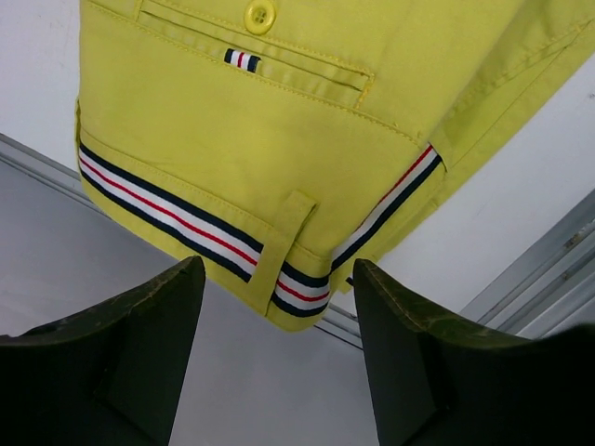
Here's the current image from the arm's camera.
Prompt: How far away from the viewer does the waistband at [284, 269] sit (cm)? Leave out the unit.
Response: 14.4

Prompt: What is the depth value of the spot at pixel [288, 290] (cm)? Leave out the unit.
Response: 14.4

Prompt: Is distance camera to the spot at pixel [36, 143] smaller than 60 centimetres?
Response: yes

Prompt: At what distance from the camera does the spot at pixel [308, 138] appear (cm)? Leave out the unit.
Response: 14.9

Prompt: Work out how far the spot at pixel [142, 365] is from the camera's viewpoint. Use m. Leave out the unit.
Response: 0.092

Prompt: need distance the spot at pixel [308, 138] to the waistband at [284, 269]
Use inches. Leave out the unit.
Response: 2.1

